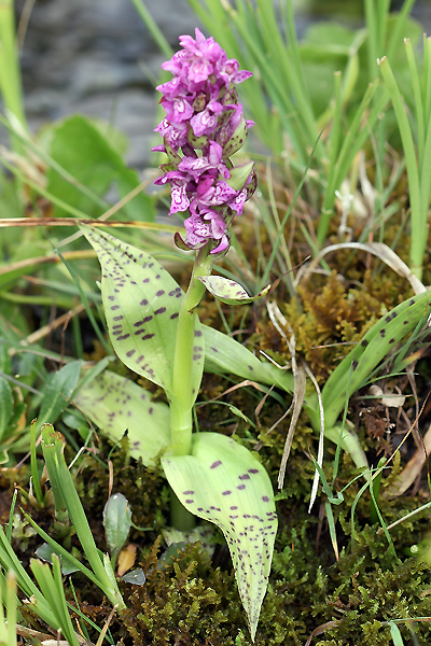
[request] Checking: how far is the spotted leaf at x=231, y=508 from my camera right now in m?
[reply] 0.22
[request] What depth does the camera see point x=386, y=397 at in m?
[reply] 0.24
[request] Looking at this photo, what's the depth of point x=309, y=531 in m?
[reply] 0.24
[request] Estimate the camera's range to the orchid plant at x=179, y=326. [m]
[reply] 0.22
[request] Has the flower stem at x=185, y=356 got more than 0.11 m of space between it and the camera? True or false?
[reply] true
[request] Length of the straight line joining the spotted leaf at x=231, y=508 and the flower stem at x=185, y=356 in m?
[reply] 0.04
